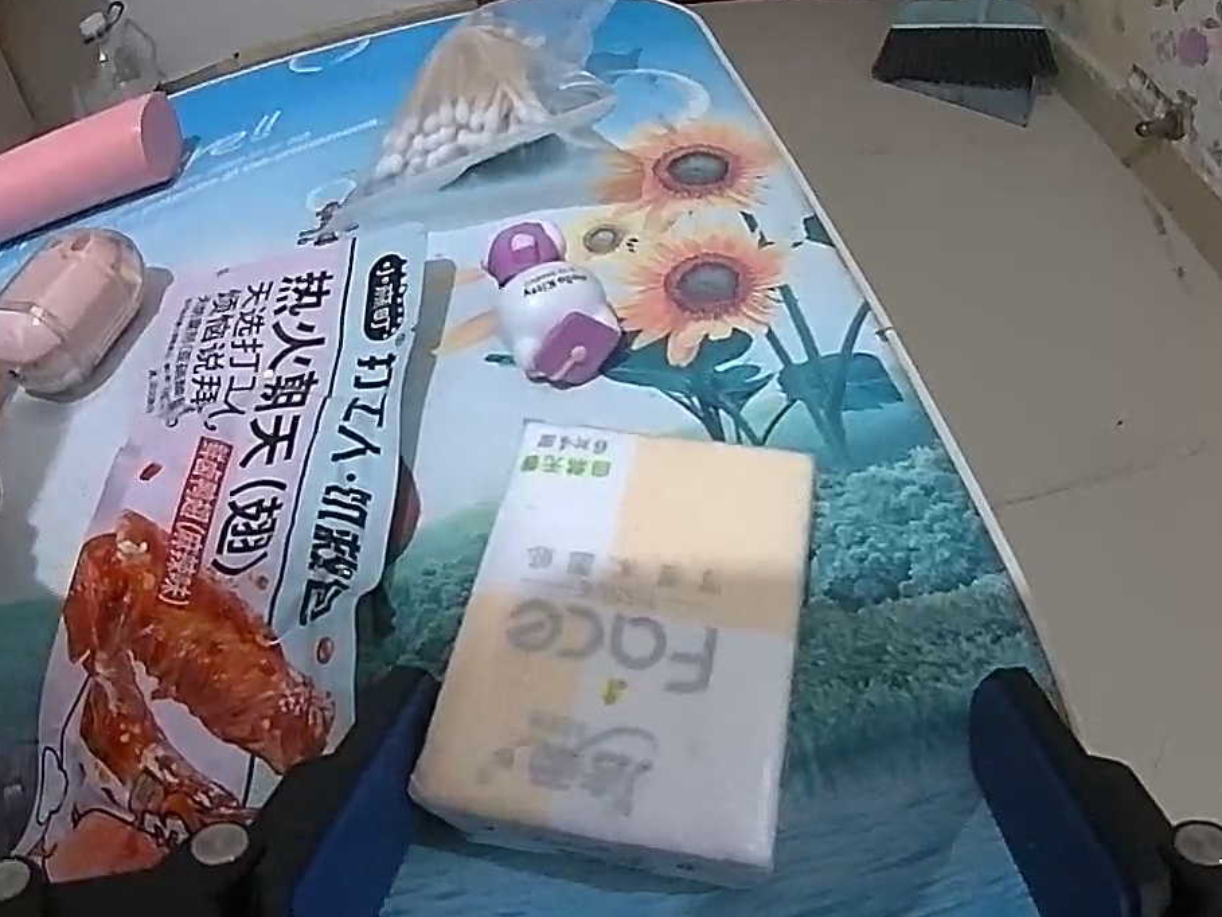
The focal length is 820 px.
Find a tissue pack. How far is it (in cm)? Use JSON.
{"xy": [617, 693], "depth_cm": 10.2}
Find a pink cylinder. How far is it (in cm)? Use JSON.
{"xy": [116, 152], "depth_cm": 20.2}
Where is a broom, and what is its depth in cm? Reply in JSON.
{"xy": [983, 36], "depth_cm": 115.9}
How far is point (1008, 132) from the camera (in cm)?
117.8
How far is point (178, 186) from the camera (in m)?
0.22
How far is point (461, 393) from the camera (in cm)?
16.2
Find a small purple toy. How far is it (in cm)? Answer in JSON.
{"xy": [557, 323], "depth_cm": 15.4}
